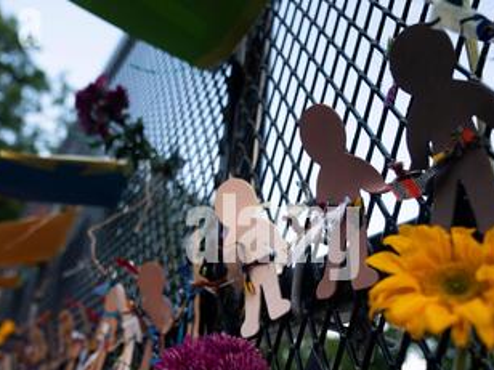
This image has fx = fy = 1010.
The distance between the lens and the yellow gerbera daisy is 57.7 cm.
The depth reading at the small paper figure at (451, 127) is 66.1 cm.
